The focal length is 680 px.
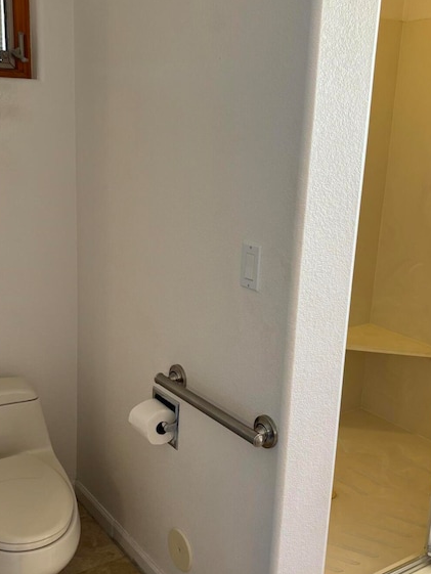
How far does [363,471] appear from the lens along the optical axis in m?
3.05

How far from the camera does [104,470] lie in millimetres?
2587

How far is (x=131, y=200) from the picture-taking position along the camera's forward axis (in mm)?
2198

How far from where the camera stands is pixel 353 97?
1545mm

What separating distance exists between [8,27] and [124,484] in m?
1.67

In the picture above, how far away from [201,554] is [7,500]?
24.2 inches

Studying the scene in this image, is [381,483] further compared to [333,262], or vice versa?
[381,483]

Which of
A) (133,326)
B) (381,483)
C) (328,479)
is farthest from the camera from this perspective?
(381,483)

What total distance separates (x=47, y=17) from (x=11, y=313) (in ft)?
3.46

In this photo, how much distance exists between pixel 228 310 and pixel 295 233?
0.34 metres

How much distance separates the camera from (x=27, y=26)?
237cm

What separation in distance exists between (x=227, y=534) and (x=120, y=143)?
4.12 ft

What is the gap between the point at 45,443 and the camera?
7.99ft

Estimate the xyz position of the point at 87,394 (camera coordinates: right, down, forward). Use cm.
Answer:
(-50, 42, 266)

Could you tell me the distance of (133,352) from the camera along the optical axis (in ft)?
7.51

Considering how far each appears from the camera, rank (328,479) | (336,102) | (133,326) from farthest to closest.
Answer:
(133,326) > (328,479) > (336,102)

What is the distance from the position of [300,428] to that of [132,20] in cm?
131

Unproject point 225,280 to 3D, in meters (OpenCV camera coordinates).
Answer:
(0.03, -0.02, 1.81)

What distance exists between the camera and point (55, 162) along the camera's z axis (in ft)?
8.15

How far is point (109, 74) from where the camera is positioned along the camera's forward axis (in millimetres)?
2241

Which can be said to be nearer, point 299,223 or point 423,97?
point 299,223

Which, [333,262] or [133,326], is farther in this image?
[133,326]

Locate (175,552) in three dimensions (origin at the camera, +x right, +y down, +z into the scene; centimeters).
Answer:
(-13, 85, 217)
